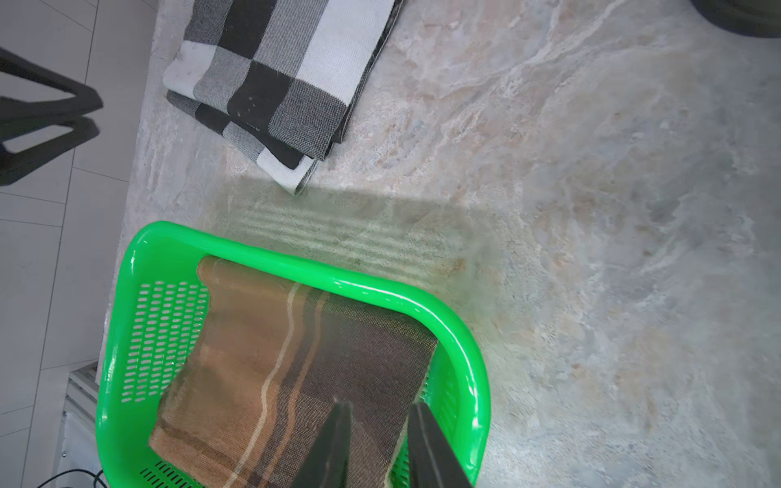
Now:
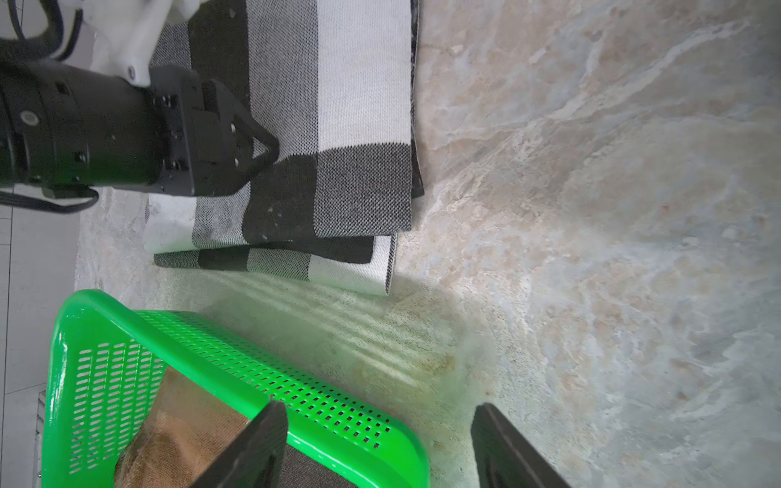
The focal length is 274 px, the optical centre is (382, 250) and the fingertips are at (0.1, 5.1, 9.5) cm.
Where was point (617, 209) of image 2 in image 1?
[582, 121]
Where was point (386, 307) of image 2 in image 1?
[405, 228]
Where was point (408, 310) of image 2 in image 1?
[424, 227]
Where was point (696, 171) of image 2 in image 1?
[635, 85]
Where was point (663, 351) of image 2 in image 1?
[628, 221]
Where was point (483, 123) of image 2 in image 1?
[477, 74]
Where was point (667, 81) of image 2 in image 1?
[607, 27]
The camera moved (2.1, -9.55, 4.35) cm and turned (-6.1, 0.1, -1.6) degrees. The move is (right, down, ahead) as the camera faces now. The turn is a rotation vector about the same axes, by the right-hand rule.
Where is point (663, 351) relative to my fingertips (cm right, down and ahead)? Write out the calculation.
In image 1: (628, 221)
Lens distortion: small
Without the rotation = (628, 221) rotated by (6.1, -0.1, 1.6) degrees = (632, 198)
Parallax in y = 198 - 351 = -153 px
Pixels from centre = 198 - 250 = -52 px
Depth = (focal length · move down - pixels from centre · move ahead) / parallax = (274 · (-9.55) - (-52) · 4.35) / (-153) = (-2616.7 - (-226.2)) / (-153) = -2390.5 / (-153) = 15.6 cm
Right of the camera ≈ 16.1 cm
Down from the camera ≈ 5.4 cm
Offset = (right, down, depth) - fingertips = (16.1, 5.4, 15.6) - (0.1, 5.1, 9.5) = (16.0, 0.3, 6.1) cm
If I closed now, would that point be between the fingertips? no
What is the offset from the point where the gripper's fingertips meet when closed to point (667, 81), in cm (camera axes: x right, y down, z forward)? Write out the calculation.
In image 1: (607, 27)
Lens distortion: small, but non-square pixels can throw off triangulation
Depth ≈ 16.2 cm
Right of the camera ≈ 16.9 cm
Down from the camera ≈ -9.4 cm
Offset = (right, down, depth) - fingertips = (16.9, -9.4, 16.2) - (0.1, 5.1, 9.5) = (16.8, -14.5, 6.7) cm
If I closed now, would that point be between the fingertips? no
